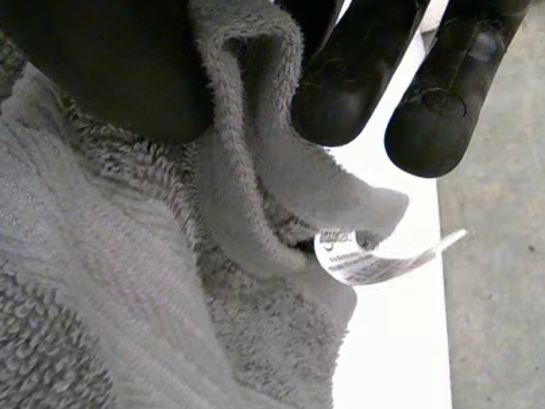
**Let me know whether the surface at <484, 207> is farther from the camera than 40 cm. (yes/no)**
Yes.

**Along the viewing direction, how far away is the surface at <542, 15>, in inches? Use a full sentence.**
The surface at <542, 15> lies at roughly 28.5 in from the camera.

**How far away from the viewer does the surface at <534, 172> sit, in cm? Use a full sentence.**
The surface at <534, 172> lies at roughly 64.2 cm from the camera.

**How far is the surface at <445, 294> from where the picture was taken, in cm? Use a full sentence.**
The surface at <445, 294> is at a depth of 63.3 cm.

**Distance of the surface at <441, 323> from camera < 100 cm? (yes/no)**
Yes.

